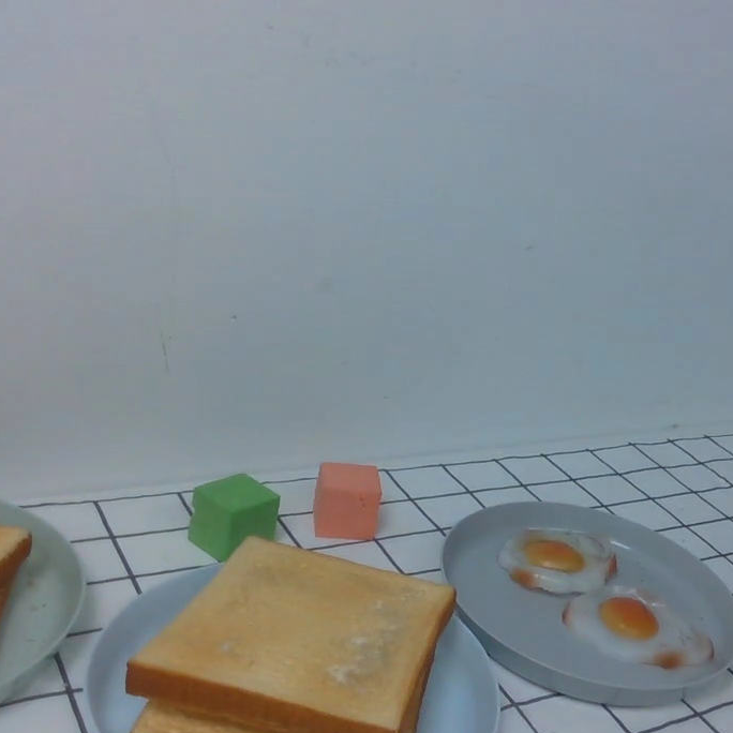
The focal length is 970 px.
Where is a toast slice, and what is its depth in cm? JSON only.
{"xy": [296, 649], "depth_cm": 43.1}
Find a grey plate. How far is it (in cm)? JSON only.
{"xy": [510, 614], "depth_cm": 56.7}
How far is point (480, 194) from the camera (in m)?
0.67
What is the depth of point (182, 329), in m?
0.59
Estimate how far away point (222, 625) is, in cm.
43.5
